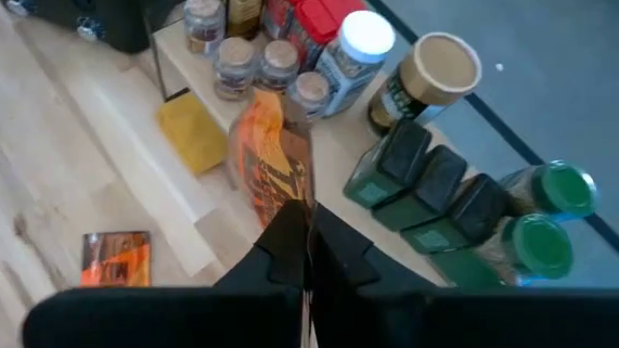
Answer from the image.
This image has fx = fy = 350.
measured depth of the white-lidded jar at 352,56: 0.289 m.
the white-lidded jar at 352,56 width, estimated: 0.050 m.
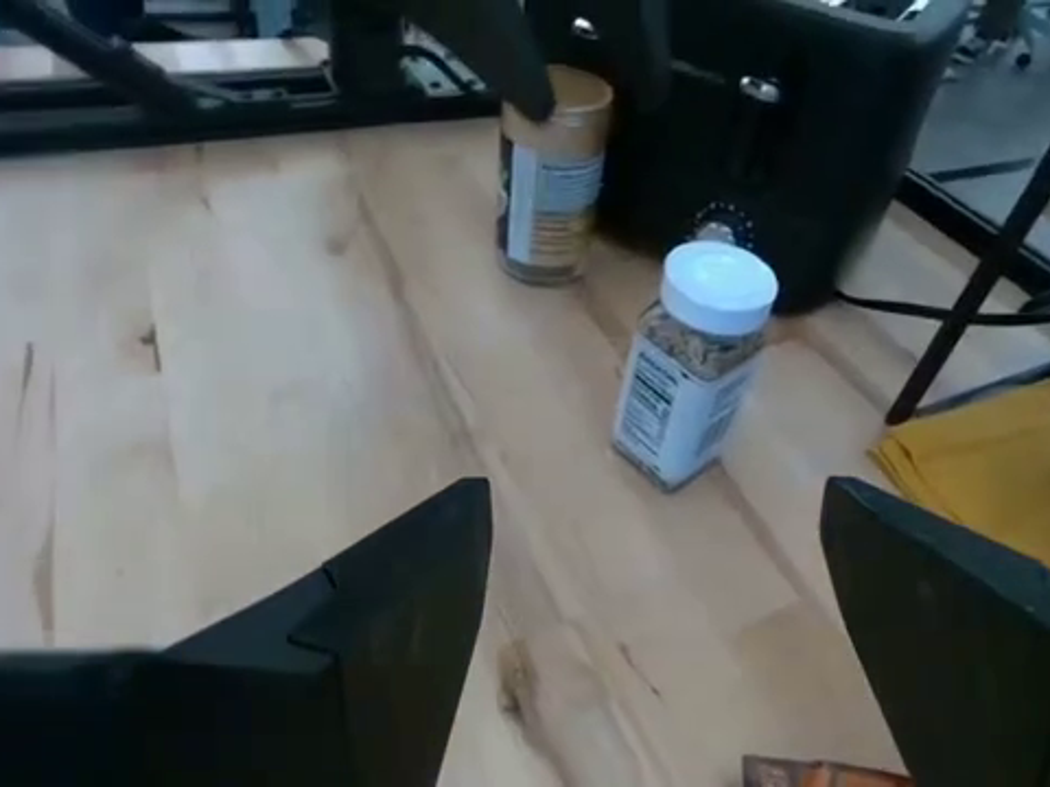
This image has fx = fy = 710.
measured depth of the jar at 696,346: 0.273 m.
the jar at 696,346 width, estimated: 0.052 m.
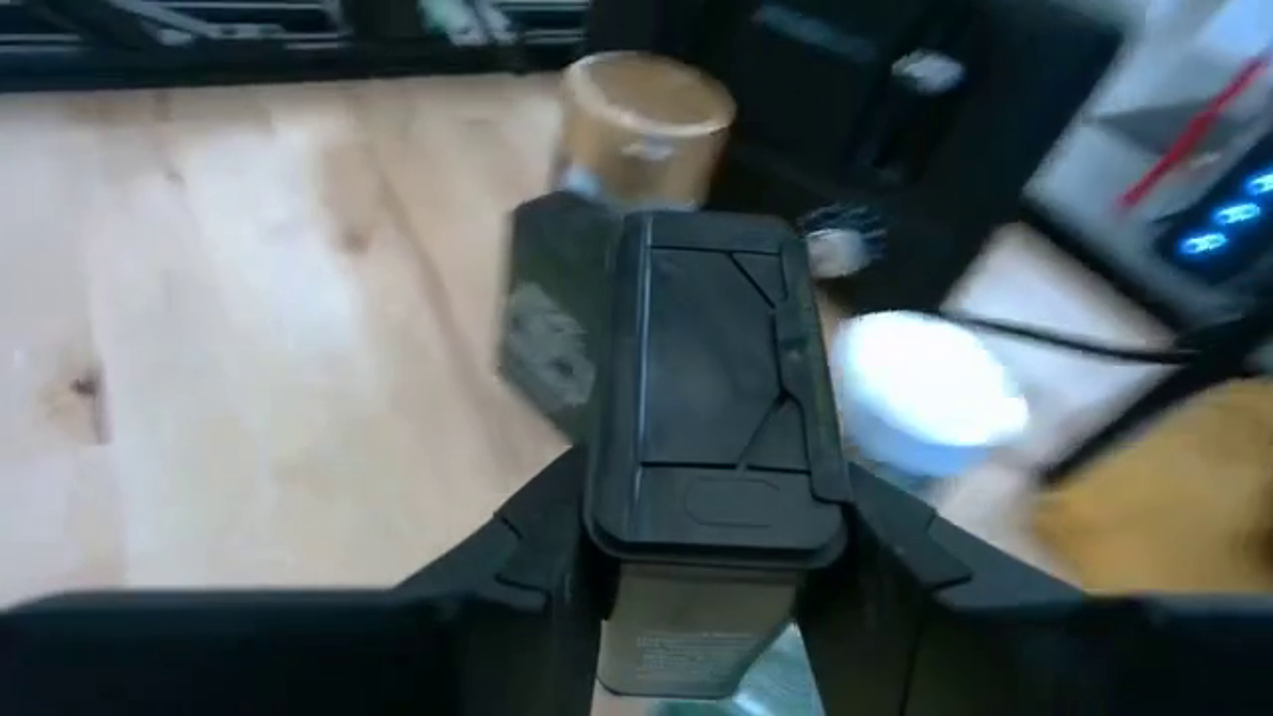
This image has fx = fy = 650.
measured depth of the dark flip lid: 0.078 m.
the dark flip lid width, estimated: 0.031 m.
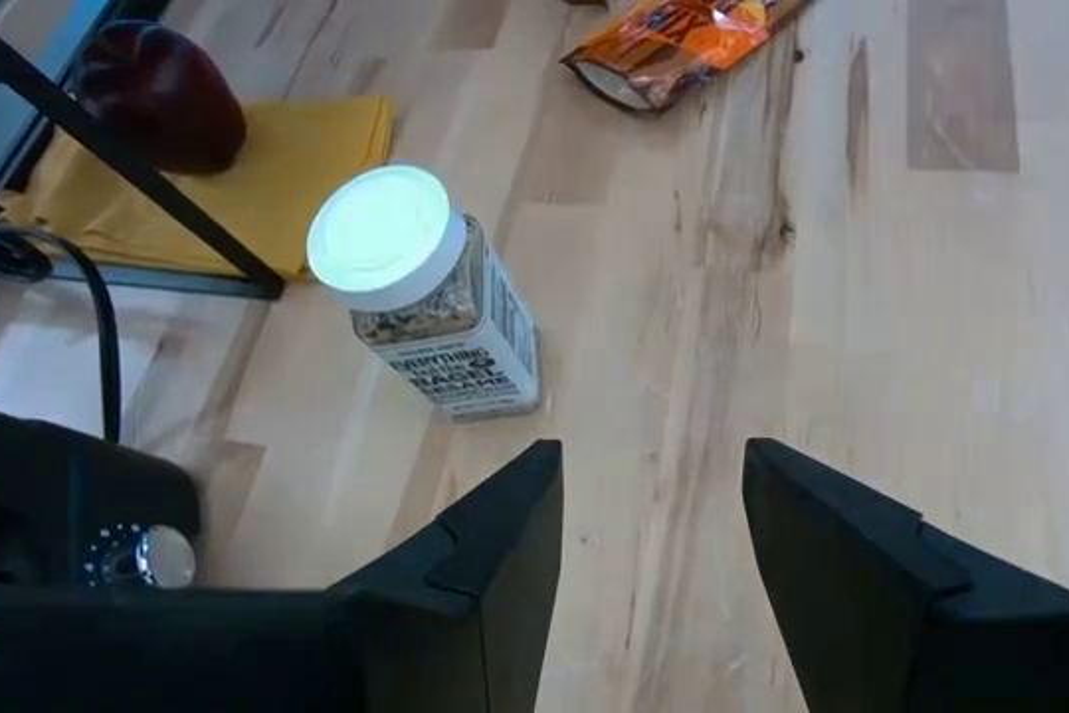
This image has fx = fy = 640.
measured depth of the white-lidded jar: 0.180 m.
